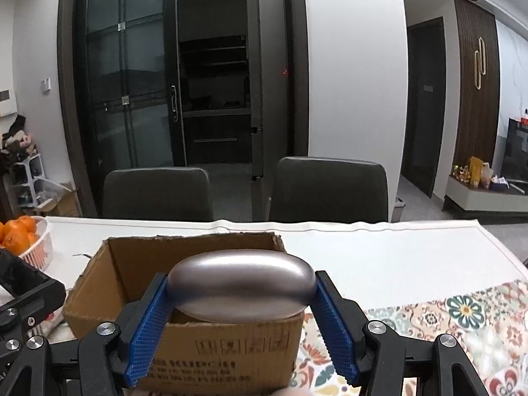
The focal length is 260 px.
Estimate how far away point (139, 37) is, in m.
1.249
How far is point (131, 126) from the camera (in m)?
1.512
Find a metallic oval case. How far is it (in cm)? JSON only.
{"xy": [225, 285], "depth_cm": 9.1}
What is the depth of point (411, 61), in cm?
250.4
